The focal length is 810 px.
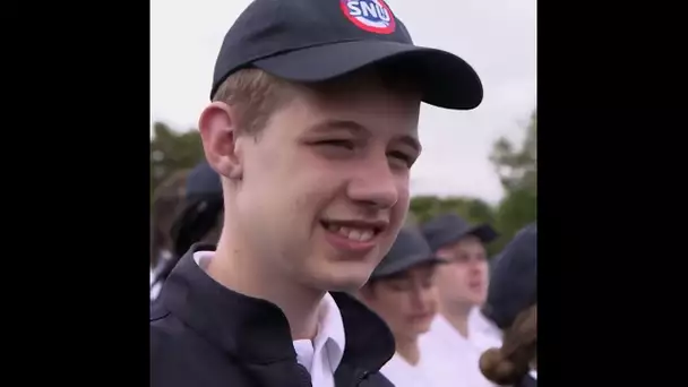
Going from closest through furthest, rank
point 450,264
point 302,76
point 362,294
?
point 302,76
point 362,294
point 450,264

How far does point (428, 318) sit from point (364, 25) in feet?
2.53

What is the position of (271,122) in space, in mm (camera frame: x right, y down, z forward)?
(-87, -84, 970)

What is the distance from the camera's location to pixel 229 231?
1020 millimetres

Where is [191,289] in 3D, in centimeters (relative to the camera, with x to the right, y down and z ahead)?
(-19, 12, 101)

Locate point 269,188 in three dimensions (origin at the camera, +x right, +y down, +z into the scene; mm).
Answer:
(-88, -6, 961)

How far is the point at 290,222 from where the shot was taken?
3.13 feet

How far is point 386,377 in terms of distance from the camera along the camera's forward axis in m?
1.19

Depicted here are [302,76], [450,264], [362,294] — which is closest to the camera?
[302,76]

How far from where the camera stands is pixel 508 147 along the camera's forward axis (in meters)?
1.31

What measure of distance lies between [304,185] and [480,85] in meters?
0.28

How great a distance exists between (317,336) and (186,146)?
0.30 metres

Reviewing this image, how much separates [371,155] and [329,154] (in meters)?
0.05

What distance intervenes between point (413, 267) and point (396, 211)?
0.46 meters

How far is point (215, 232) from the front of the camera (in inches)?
46.7

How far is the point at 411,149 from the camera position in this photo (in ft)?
3.32

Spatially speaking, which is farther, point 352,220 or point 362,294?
point 362,294

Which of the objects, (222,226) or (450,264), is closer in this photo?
(222,226)

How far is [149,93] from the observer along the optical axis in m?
1.00

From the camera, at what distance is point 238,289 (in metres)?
1.01

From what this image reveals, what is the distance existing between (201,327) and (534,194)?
55cm

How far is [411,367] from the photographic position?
1.32m

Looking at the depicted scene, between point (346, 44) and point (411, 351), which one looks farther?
point (411, 351)
